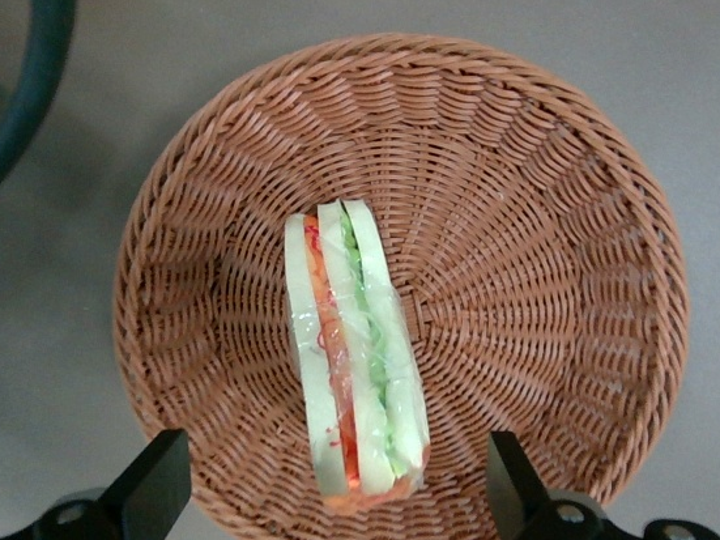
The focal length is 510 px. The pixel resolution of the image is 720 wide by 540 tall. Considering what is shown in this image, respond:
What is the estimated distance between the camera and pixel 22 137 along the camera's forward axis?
313 mm

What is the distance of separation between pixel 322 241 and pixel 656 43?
0.716 ft

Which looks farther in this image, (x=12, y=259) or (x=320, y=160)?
(x=12, y=259)

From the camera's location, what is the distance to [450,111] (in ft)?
0.877

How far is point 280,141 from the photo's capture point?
28.1cm

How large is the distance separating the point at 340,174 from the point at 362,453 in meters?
0.155

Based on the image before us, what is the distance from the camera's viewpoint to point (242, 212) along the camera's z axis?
297mm

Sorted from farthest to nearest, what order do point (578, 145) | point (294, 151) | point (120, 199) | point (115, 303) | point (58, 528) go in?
point (120, 199)
point (294, 151)
point (115, 303)
point (578, 145)
point (58, 528)

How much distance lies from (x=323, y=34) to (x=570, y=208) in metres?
0.170

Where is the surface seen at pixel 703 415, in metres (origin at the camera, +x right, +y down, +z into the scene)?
(0.217, 0.091, 0.308)

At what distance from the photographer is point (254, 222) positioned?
29.8 cm

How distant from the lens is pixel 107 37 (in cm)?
30.0

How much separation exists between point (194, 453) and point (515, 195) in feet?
0.757

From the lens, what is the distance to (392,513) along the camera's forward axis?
0.304 m

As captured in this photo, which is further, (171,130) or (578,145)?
(171,130)

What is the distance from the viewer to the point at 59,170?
1.033 ft

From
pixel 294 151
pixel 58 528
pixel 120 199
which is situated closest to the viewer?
pixel 58 528

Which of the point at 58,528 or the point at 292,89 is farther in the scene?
the point at 292,89

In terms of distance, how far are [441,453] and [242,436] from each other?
12.2 centimetres

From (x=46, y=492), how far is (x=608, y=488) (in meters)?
0.358

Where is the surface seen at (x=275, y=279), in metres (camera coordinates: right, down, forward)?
(-0.050, 0.005, 0.300)

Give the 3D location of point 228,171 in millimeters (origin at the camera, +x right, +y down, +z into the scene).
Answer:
(-70, -52, 273)

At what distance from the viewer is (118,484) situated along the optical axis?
0.388ft
